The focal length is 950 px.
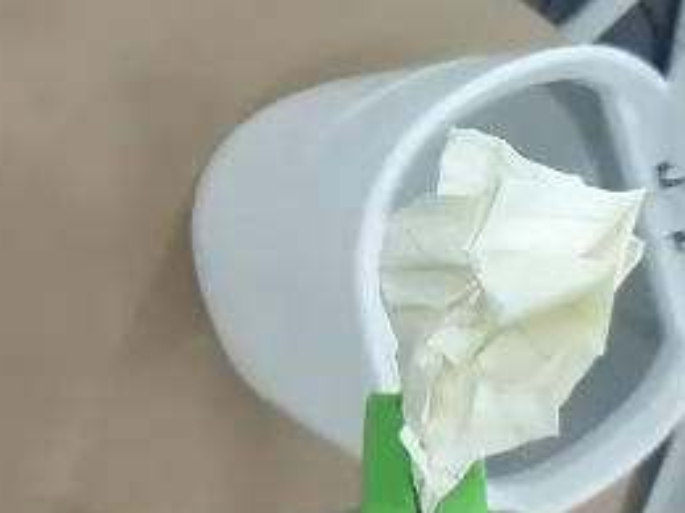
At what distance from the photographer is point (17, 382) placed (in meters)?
0.332

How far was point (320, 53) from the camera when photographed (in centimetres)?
37.4

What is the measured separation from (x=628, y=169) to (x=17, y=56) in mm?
212

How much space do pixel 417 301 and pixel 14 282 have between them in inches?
9.35

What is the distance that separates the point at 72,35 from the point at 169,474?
16.9 cm

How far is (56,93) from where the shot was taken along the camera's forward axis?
1.080 feet

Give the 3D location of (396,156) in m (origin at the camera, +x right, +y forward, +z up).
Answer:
(0.013, 0.238, 0.025)

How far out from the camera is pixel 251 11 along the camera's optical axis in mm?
359

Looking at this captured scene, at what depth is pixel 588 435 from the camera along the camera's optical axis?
0.976ft

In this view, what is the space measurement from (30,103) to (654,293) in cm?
22.7

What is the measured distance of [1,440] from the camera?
331mm

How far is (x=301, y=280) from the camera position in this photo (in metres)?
0.269

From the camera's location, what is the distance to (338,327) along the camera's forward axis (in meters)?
0.253

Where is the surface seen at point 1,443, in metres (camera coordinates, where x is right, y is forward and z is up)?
(-0.125, 0.331, -0.069)

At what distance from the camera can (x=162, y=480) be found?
362 mm

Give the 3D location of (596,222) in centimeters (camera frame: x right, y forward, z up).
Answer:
(3.4, 12.6, 0.4)
